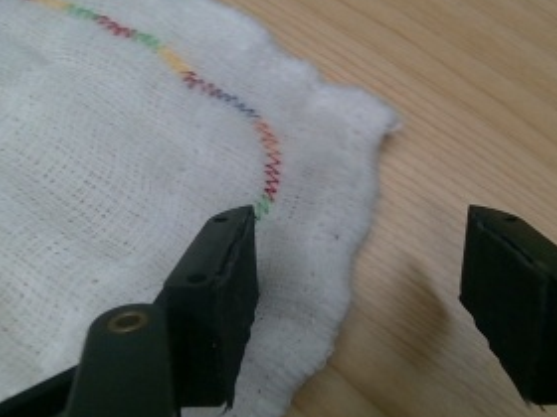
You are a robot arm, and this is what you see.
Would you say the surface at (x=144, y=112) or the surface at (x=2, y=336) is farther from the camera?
The surface at (x=144, y=112).
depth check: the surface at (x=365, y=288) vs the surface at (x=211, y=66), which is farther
The surface at (x=211, y=66).
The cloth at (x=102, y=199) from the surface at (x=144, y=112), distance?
Approximately 1 inch.
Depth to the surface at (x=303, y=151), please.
Approximately 5 inches.
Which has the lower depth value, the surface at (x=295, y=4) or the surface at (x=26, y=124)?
The surface at (x=26, y=124).
